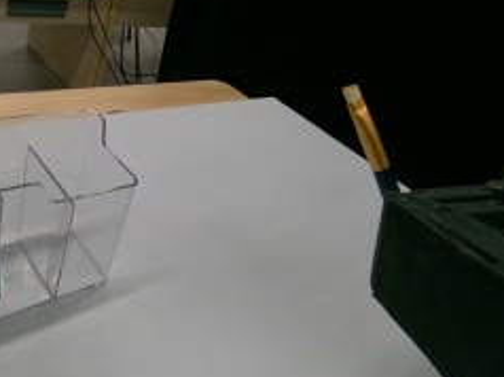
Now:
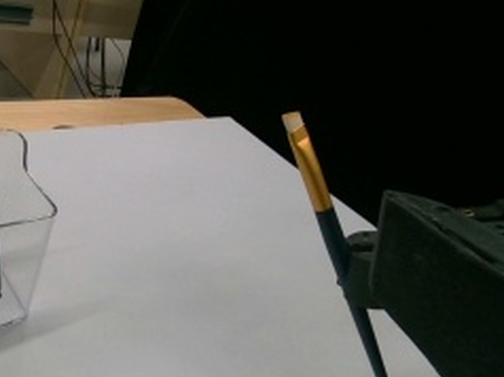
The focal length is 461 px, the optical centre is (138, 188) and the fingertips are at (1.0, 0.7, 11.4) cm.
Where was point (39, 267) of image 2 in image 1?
[118, 235]
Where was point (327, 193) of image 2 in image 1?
[384, 155]
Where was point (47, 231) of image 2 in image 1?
[128, 201]
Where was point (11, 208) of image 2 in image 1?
[92, 181]
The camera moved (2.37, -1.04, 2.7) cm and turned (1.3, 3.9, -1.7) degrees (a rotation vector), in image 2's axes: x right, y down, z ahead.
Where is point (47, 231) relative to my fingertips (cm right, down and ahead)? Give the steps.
Same point in image 1: (128, 201)
Lens distortion: small
Corrected for the turn = (128, 201) rotated by (-1.3, -3.9, 1.7) degrees = (96, 211)
Disparity in x = 96 - 47 = 49 px
Pixels from centre = 96 - 138 = -42 px
Depth = (focal length * move right - pixels from centre * move ahead) / disparity = (461 * 2.37 - (-42) * 2.7) / 49 = (1092.57 - (-113.4)) / 49 = 1205.97 / 49 = 24.6 cm
Right of the camera = (x - centre x) * depth / focal length = (47 - 138) * 24.6 / 461 = -4.9 cm
Down from the camera = (y - centre y) * depth / focal length = (231 - 188) * 24.6 / 461 = 2.3 cm
Offset = (right, down, depth) - fingertips = (-4.9, 2.3, 24.6) - (1.0, 0.7, 11.4) = (-5.9, 1.6, 13.2) cm
Between the fingers? no
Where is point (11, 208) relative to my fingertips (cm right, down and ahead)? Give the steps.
Same point in image 1: (92, 181)
Lens distortion: small
Corrected for the turn = (92, 181) rotated by (-1.3, -3.9, 1.7) degrees = (60, 190)
Disparity in x = 60 - 11 = 49 px
Pixels from centre = 60 - 138 = -78 px
Depth = (focal length * move right - pixels from centre * move ahead) / disparity = (461 * 2.37 - (-78) * 2.7) / 49 = (1092.57 - (-210.6)) / 49 = 1303.17 / 49 = 26.6 cm
Right of the camera = (x - centre x) * depth / focal length = (11 - 138) * 26.6 / 461 = -7.3 cm
Down from the camera = (y - centre y) * depth / focal length = (208 - 188) * 26.6 / 461 = 1.2 cm
Offset = (right, down, depth) - fingertips = (-7.3, 1.2, 26.6) - (1.0, 0.7, 11.4) = (-8.3, 0.5, 15.2) cm
Between the fingers? no
